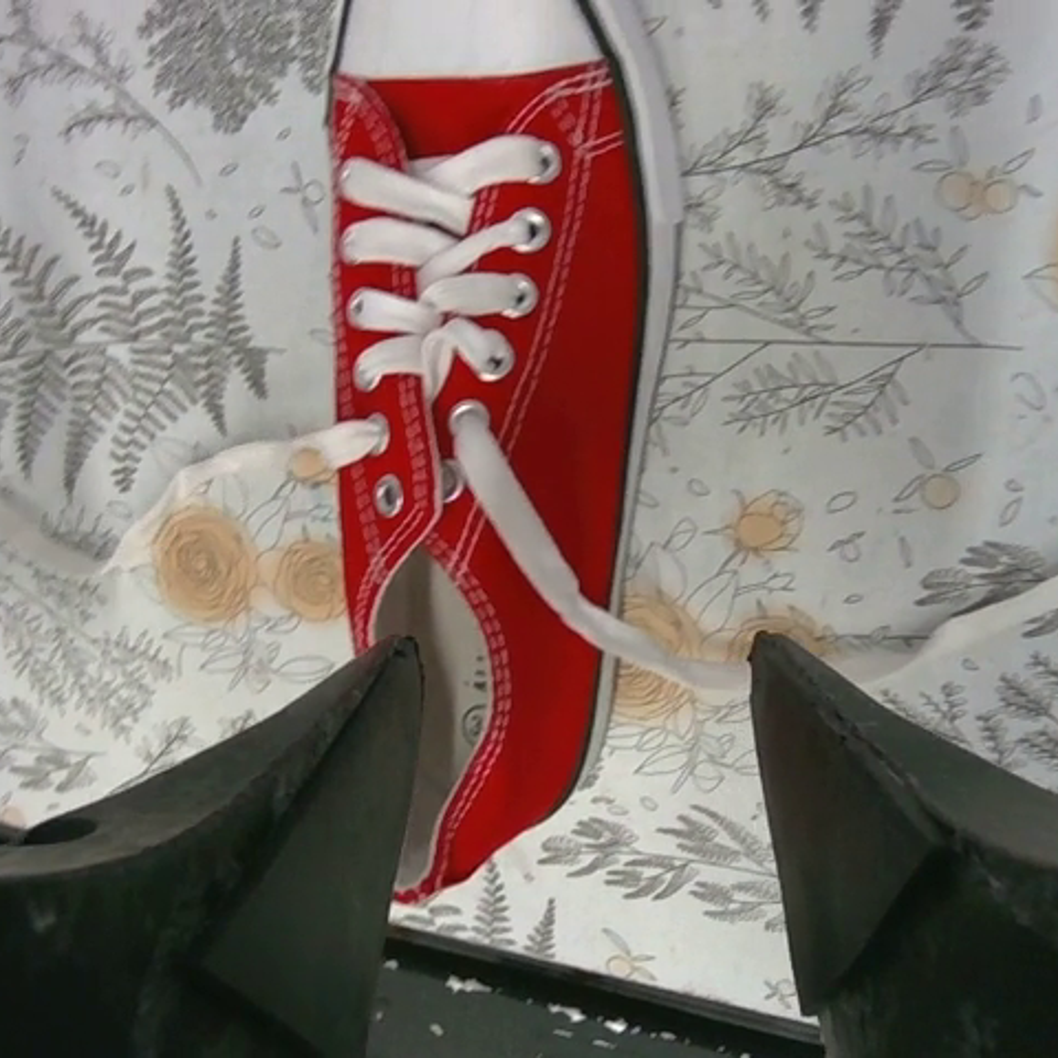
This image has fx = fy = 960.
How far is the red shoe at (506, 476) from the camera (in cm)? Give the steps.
True span ≈ 18.8 cm
Edges: (506, 78), (506, 843)
Span in pixels = 843 − 78 = 765 px
Distance from the camera = focal length × true span / span in pixels = 960 × 18.8 / 765 = 23.6 cm
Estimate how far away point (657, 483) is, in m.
0.27
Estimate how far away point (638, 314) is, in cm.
23.8
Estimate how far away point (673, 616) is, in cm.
28.0
